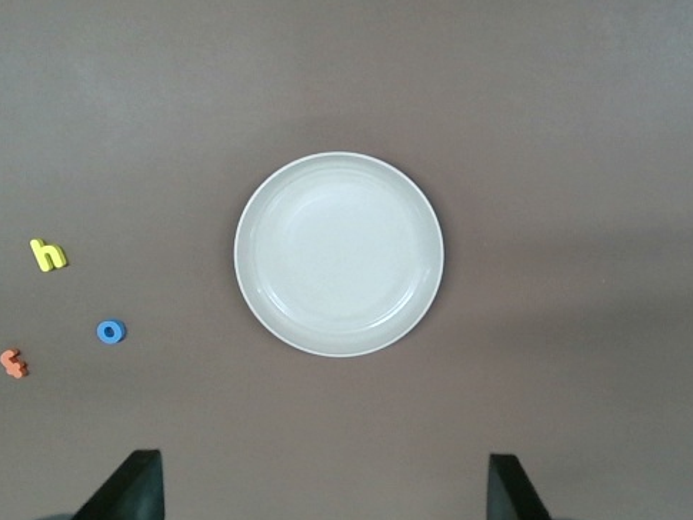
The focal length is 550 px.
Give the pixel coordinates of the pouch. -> not in frame
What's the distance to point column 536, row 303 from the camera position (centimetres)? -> 54.9cm
